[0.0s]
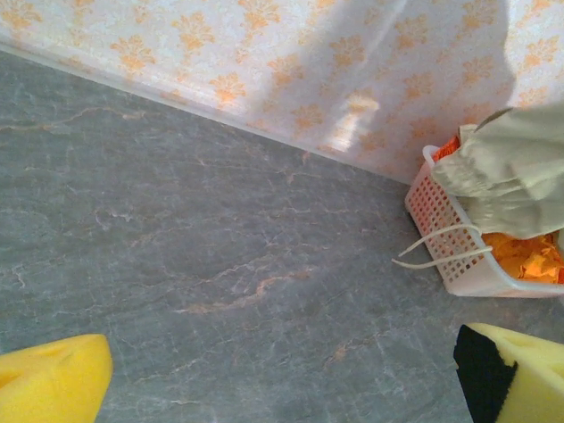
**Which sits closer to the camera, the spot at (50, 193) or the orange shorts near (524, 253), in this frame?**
The spot at (50, 193).

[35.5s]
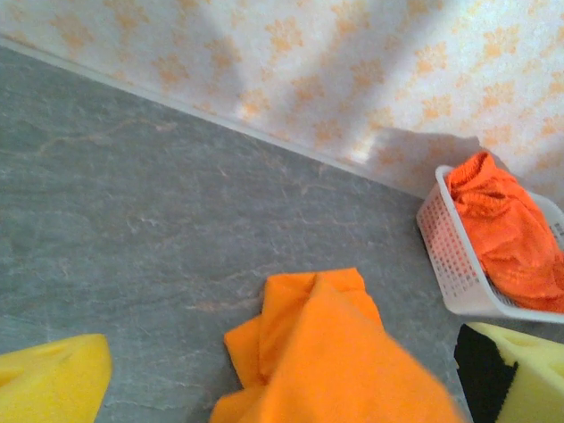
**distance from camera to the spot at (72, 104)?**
0.477 m.

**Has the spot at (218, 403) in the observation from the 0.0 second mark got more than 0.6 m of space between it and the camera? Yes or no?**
No.

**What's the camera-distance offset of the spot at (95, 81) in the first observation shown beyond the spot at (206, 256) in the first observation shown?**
0.098 m.

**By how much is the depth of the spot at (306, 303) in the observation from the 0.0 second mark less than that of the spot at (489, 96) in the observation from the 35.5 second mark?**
0.168 m.

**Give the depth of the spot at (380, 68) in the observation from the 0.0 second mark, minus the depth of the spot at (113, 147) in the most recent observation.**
0.080 m.

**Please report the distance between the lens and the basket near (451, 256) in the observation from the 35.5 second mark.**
0.554 m.

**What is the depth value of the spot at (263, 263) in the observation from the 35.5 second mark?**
0.469 m.

